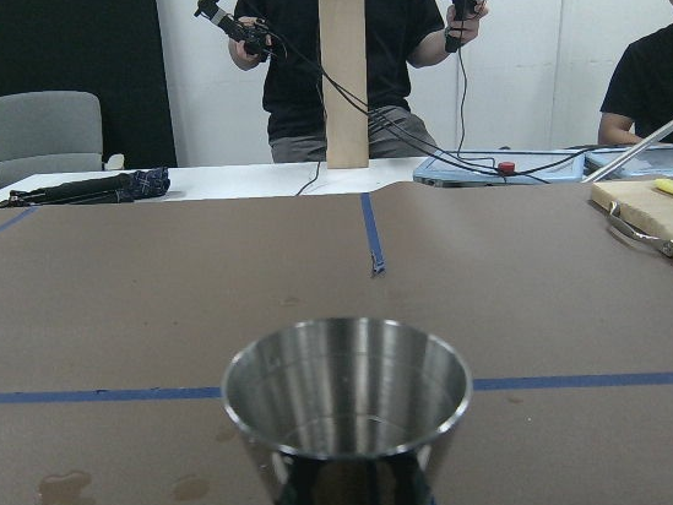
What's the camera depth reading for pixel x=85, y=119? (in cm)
225.5
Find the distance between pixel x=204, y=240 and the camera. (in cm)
54.8
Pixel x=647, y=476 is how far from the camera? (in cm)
24.3
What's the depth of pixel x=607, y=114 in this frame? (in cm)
183.2
